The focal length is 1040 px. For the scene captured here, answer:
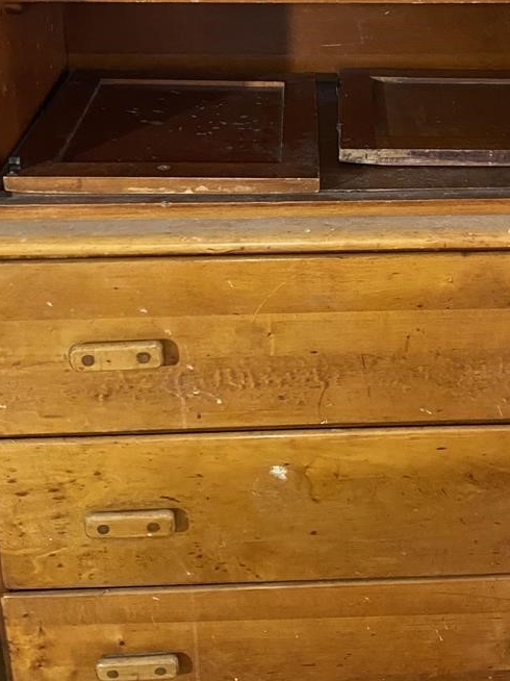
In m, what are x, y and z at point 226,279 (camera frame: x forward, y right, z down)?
(1.34, -0.04, -0.08)

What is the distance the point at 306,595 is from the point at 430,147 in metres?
0.68

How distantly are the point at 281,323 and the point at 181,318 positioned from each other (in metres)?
0.13

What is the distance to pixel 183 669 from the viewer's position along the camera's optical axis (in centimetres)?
164

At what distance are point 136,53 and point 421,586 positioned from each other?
951mm

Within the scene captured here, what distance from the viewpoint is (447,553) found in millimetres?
1537

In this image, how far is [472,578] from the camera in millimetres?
1562

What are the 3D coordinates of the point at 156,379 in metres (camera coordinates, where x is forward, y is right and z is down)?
(1.41, -0.13, 0.05)

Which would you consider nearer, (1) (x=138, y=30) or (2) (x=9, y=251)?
(2) (x=9, y=251)

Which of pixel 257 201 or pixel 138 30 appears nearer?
pixel 257 201

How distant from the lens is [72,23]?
1.69 meters

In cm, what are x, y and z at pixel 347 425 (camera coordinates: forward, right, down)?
(145, 13, 12)

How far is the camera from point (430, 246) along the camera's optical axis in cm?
130

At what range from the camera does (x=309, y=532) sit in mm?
1523

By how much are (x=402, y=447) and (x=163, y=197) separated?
1.55ft

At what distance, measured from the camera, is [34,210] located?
1.36 metres

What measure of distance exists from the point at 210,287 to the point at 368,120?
1.18 feet

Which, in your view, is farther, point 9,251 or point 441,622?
point 441,622

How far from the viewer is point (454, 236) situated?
1.30 m

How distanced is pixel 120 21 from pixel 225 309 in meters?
0.60

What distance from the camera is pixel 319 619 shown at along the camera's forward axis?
1.60 meters
